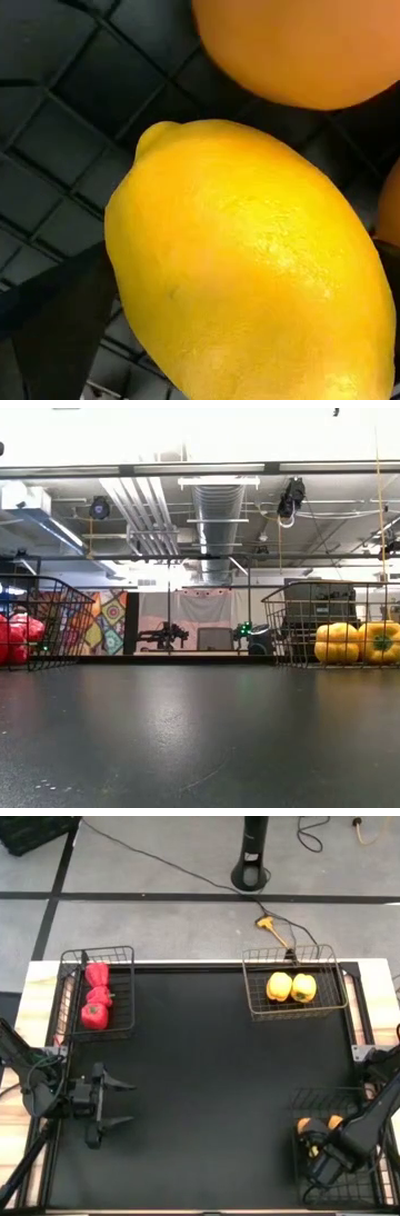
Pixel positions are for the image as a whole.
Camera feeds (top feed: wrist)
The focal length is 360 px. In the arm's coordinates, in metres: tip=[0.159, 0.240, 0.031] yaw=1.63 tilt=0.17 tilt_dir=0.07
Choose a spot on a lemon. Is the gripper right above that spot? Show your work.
Lemon: at (245, 267)
Spot straight below the gripper: (256, 262)
Offset right in the picture: about -0.006 m
Offset up in the picture: about 0.021 m
Picture right, in the arm's axes = (cos(yaw), sin(yaw)) = (cos(1.63), sin(1.63)) = (-0.059, 0.998)
Picture up, in the arm's axes = (-sin(yaw), cos(yaw)) = (-0.998, -0.059)
Move = offset right * picture right + offset up * picture up = -0.006 * (-0.059, 0.998) + 0.021 * (-0.998, -0.059) = (-0.021, -0.007) m
Goal = tip + move = (0.159, 0.240) + (-0.021, -0.007) = (0.138, 0.233) m
Length of the move = sqrt((-0.021)^2 + (-0.007)^2) = 0.022 m
Lined up (within 0.02 m)? 0.022 >= 0.02, so no
